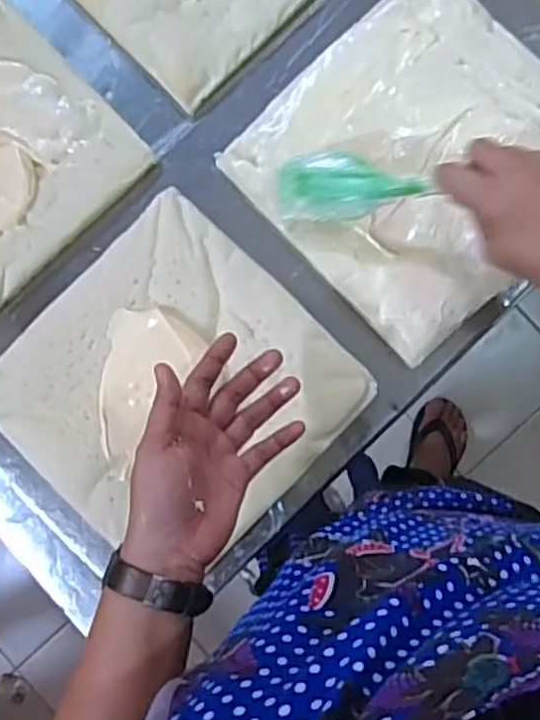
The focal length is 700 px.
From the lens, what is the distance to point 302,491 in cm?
60.2

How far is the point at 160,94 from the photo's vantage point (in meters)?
0.64

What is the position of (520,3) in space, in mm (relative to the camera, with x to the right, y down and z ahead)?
(225, -317, 626)

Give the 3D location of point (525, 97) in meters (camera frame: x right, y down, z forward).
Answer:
(0.215, -0.219, 0.587)

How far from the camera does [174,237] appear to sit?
60.8 centimetres

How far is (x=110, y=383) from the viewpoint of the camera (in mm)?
595

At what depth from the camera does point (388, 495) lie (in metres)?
0.58

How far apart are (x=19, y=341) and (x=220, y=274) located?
18.1cm

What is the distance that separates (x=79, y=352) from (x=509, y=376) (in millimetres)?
1013

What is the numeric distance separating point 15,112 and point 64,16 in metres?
0.10

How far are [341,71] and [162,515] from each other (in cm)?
40.5

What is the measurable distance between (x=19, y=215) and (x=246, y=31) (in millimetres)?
253

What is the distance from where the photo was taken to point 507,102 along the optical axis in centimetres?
58.8

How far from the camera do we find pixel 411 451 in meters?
1.38

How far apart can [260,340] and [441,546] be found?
0.27 meters

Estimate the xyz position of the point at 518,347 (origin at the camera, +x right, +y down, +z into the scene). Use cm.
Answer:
(49.9, -2.3, 138.9)

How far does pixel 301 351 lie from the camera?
599 mm

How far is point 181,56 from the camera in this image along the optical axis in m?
0.62
